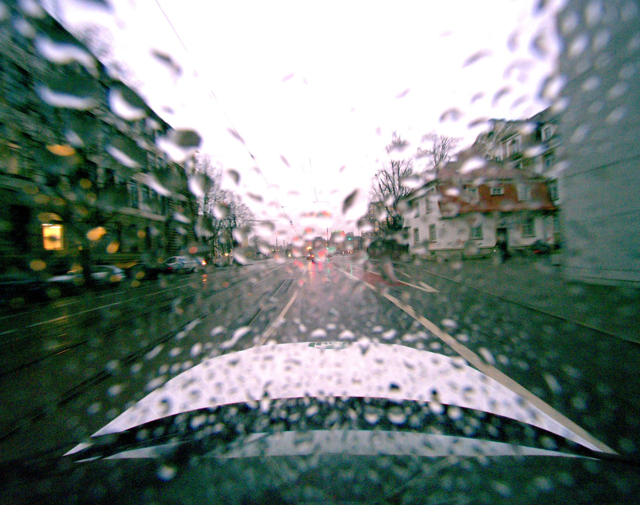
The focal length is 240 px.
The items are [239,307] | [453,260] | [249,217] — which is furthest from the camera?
[249,217]

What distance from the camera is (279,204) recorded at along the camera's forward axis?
103 ft

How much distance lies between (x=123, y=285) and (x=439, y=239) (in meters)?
26.8

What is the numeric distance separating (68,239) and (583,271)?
30645 mm

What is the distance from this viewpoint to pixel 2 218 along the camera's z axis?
14506 millimetres

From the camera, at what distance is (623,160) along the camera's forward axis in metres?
7.19

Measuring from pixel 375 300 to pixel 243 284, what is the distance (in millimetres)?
7552

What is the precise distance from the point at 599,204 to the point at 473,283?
4.66 metres

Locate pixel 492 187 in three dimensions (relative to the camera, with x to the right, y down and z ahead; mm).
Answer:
(16910, -6273, 24051)

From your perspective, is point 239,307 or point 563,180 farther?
point 563,180

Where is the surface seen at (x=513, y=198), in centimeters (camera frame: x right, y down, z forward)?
(1904, -521, 2407)

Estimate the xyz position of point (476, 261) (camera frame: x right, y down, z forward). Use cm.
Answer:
(1212, 84, 1916)

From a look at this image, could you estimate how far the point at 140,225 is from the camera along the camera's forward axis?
2647 centimetres

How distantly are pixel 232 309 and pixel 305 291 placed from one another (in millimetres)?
3058

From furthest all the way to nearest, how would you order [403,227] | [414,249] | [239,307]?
[403,227], [414,249], [239,307]

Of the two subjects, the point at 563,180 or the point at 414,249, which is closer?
the point at 563,180

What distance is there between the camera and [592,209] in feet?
26.4

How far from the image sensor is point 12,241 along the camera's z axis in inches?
603

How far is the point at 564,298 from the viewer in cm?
671

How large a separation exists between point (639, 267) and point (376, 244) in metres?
43.4

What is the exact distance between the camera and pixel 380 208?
141 ft

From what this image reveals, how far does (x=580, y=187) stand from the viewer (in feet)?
27.4

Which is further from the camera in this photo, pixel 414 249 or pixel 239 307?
pixel 414 249
